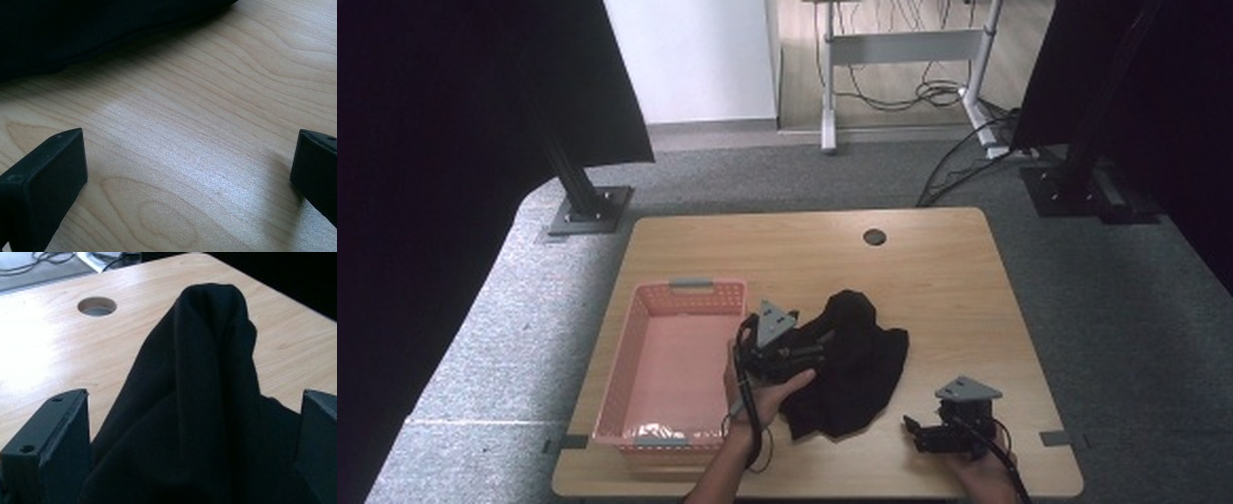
Input: Ranking the surface at <118, 290> and the surface at <43, 334> by distance from the camera, which comes out farther?
Output: surface at <118, 290>
Input: The surface at <118, 290> and the surface at <13, 301>: distance? I need it in centimetres. Leave out the unit.
Output: 13.6
Input: What is the distance between the camera and the surface at <303, 384>? I need it in centimetres. Leave out the unit.
Output: 37.2
Input: is the surface at <290, 355> behind the surface at <3, 278> depth-wise
Return a boolean.
Output: False
